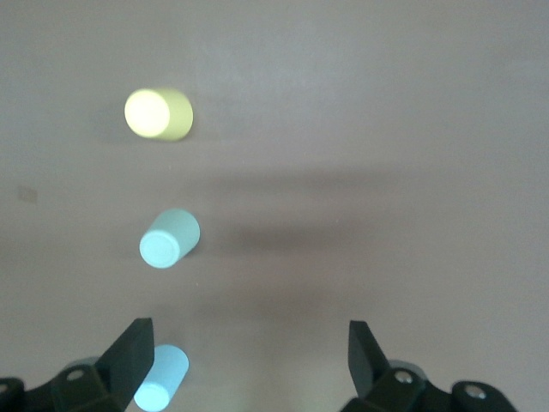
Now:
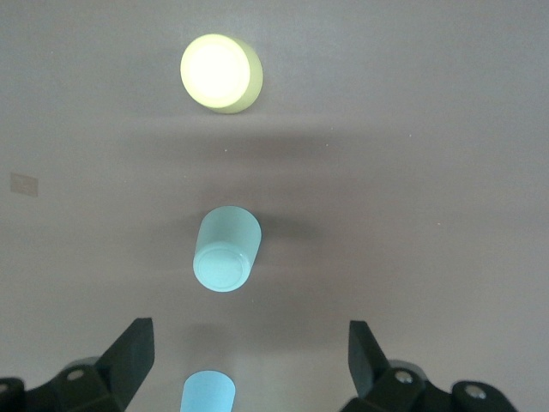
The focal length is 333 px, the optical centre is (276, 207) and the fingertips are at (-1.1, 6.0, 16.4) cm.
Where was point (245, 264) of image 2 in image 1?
[176, 246]
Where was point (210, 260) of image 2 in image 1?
[150, 243]
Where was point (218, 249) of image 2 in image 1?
[156, 235]
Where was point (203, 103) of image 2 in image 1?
[142, 135]
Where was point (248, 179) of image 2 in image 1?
[187, 188]
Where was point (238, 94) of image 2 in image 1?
[163, 129]
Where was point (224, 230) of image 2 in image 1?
[165, 223]
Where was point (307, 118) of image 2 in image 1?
[227, 142]
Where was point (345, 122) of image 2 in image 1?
[254, 145]
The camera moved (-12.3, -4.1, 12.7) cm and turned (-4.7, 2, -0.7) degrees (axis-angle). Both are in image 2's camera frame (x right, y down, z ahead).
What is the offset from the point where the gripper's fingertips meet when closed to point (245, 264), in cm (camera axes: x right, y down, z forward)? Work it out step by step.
In image 1: (176, 246)
Lens distortion: small
Without the rotation = (176, 246) rotated by (4.7, -2, 0.7) degrees = (164, 217)
Parallax in x = 164 - 245 = -81 px
Pixels from centre = 164 - 276 = -112 px
Depth = (focal length × move right - pixels from centre × move ahead) / parallax = (333 × (-12.3) - (-112) × 12.7) / (-81) = (-4095.9 - (-1422.4)) / (-81) = -2673.5 / (-81) = 33.0 cm
Right of the camera = (x - centre x) × depth / focal length = (245 - 276) × 33.0 / 333 = -3.1 cm
Down from the camera = (y - centre y) × depth / focal length = (264 - 207) × 33.0 / 333 = 5.6 cm
From the fingertips = (right, down, depth) - fingertips = (-3.1, 5.6, 33.0) - (-1.1, 6.0, 16.4) = (-2.0, -0.4, 16.6) cm
Would closing now pinch that exact spot? no
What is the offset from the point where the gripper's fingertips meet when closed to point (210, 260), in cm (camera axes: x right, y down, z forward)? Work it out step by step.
In image 1: (150, 243)
Lens distortion: small
Without the rotation = (150, 243) rotated by (4.7, -2, 0.7) degrees = (137, 214)
Parallax in x = 137 - 210 = -73 px
Pixels from centre = 137 - 276 = -139 px
Depth = (focal length × move right - pixels from centre × move ahead) / parallax = (333 × (-12.3) - (-139) × 12.7) / (-73) = (-4095.9 - (-1765.3)) / (-73) = -2330.6 / (-73) = 31.9 cm
Right of the camera = (x - centre x) × depth / focal length = (210 - 276) × 31.9 / 333 = -6.3 cm
Down from the camera = (y - centre y) × depth / focal length = (260 - 207) × 31.9 / 333 = 5.1 cm
From the fingertips = (right, down, depth) - fingertips = (-6.3, 5.1, 31.9) - (-1.1, 6.0, 16.4) = (-5.2, -0.9, 15.5) cm
Would closing now pinch that exact spot? no
